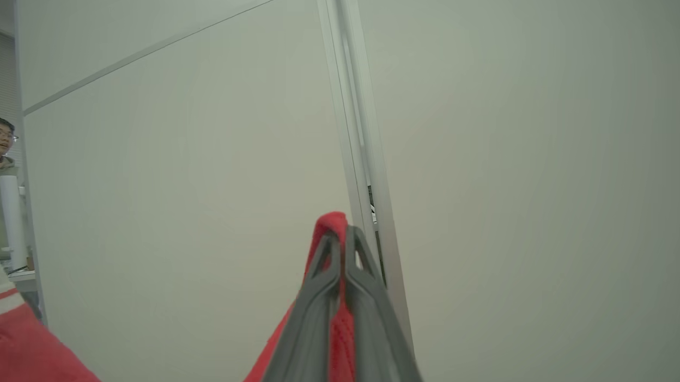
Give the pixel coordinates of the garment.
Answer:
(331, 222)

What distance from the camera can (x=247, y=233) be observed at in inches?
16.01

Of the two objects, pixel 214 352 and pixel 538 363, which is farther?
pixel 214 352

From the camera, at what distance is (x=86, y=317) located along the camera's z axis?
488 millimetres

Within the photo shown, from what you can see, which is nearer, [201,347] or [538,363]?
[538,363]

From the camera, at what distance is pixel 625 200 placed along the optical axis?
35.3 cm

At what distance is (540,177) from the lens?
37.3 cm

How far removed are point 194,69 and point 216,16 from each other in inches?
3.32

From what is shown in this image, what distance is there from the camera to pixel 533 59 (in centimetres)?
36.3

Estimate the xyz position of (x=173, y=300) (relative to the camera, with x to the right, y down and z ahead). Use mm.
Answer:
(-285, 188, 441)

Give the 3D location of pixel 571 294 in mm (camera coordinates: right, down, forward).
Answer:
(333, 148, 367)

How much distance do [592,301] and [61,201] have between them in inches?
36.00

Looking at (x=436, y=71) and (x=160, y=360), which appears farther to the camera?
(x=160, y=360)

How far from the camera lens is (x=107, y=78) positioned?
46.4cm

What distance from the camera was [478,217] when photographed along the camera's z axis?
0.389 m

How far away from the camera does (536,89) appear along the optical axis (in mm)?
368

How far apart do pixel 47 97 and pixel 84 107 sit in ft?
0.347

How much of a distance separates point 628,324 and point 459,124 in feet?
1.238
